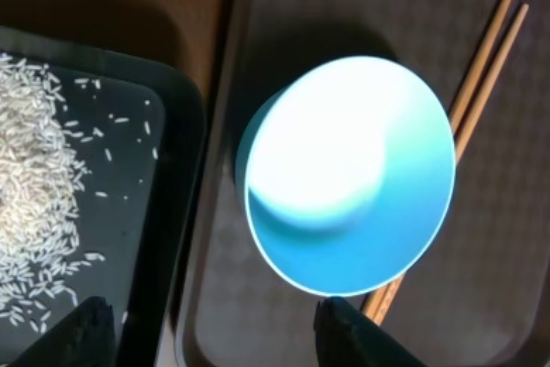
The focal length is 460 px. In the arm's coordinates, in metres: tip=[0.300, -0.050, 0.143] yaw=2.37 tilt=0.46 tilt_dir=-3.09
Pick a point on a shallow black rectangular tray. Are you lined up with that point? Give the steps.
Shallow black rectangular tray: at (131, 223)
Spot straight below the gripper: (118, 189)
Error right in the image ≈ 0.006 m
Error up in the image ≈ -0.019 m
Image right, in the arm's axes = (cos(yaw), sin(yaw)) = (cos(2.37), sin(2.37)) = (-0.717, 0.697)
Image up, in the arm's axes = (-sin(yaw), cos(yaw)) = (-0.697, -0.717)
Move = error right × image right + error up × image up = 0.006 × (-0.717, 0.697) + (-0.019) × (-0.697, -0.717) = (0.009, 0.018) m
New position = tip + move = (0.300, -0.050) + (0.009, 0.018) = (0.309, -0.032) m
Length of the move = √(0.009² + 0.018²) = 0.02012 m
Lined up (within 0.02 m)? 0.02012 ≥ 0.02, so no
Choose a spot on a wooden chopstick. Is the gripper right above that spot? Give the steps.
Wooden chopstick: at (464, 122)
Spot straight below the gripper: (118, 189)
Error right in the image ≈ 0.221 m
Error up in the image ≈ 0.034 m
Image right, in the arm's axes = (cos(yaw), sin(yaw)) = (cos(2.37), sin(2.37)) = (-0.717, 0.697)
Image up, in the arm's axes = (-sin(yaw), cos(yaw)) = (-0.697, -0.717)
Move = error right × image right + error up × image up = 0.221 × (-0.717, 0.697) + 0.034 × (-0.697, -0.717) = (-0.182, 0.130) m
New position = tip + move = (0.300, -0.050) + (-0.182, 0.130) = (0.118, 0.080) m
Length of the move = √((-0.182)² + 0.130²) = 0.224 m
Lined up (within 0.02 m)? 0.224 ≥ 0.02, so no
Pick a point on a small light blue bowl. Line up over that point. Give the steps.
Small light blue bowl: at (344, 170)
Spot straight below the gripper: (118, 189)
Error right in the image ≈ 0.129 m
Error up in the image ≈ 0.006 m
Image right, in the arm's axes = (cos(yaw), sin(yaw)) = (cos(2.37), sin(2.37)) = (-0.717, 0.697)
Image up, in the arm's axes = (-sin(yaw), cos(yaw)) = (-0.697, -0.717)
Move = error right × image right + error up × image up = 0.129 × (-0.717, 0.697) + 0.006 × (-0.697, -0.717) = (-0.097, 0.086) m
New position = tip + move = (0.300, -0.050) + (-0.097, 0.086) = (0.203, 0.036) m
Length of the move = √((-0.097)² + 0.086²) = 0.130 m
Lined up already (within 0.02 m)? 0.130 ≥ 0.02, so no
